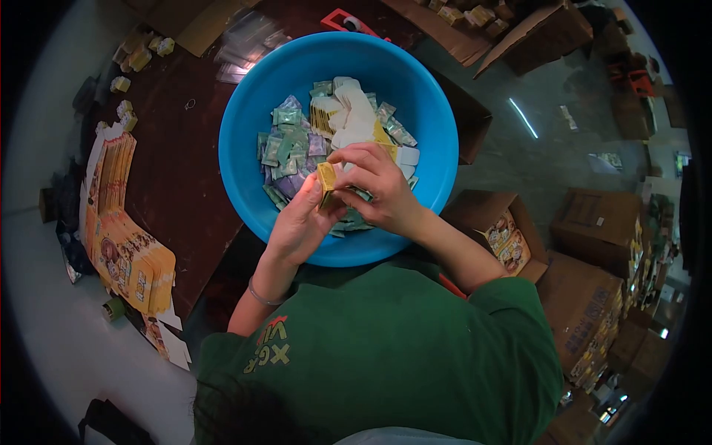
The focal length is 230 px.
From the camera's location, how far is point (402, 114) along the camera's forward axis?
16.00 inches

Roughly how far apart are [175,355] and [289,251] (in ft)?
2.15

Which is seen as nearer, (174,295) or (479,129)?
(174,295)

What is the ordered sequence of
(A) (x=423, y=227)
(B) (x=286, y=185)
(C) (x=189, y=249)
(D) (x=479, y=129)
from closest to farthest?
(A) (x=423, y=227) < (B) (x=286, y=185) < (C) (x=189, y=249) < (D) (x=479, y=129)

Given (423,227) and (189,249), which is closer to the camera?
(423,227)

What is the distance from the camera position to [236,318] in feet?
1.09

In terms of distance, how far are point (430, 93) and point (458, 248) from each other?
0.25 m

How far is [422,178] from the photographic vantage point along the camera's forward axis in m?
0.40

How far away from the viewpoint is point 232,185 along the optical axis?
0.31 metres

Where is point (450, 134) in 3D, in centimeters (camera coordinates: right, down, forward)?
(16.9, -14.0, 34.0)

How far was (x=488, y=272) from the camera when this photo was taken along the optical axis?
316 mm

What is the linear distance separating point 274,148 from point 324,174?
0.15 meters

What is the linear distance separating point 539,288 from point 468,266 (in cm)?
121.6

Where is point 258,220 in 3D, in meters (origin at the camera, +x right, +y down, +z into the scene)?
(-0.144, 0.005, 0.339)

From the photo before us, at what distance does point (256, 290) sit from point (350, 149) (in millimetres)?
241

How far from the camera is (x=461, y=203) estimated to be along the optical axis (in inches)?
36.81

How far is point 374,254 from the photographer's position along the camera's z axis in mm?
369

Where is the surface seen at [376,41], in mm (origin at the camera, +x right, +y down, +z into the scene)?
(41, -277, 278)

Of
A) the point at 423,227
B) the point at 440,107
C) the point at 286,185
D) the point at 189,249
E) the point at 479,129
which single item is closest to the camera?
the point at 423,227

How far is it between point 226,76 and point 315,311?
0.51m

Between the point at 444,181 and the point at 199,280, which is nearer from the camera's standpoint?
the point at 444,181

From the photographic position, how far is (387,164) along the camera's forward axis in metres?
0.27

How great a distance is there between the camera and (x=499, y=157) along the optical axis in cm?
100.9
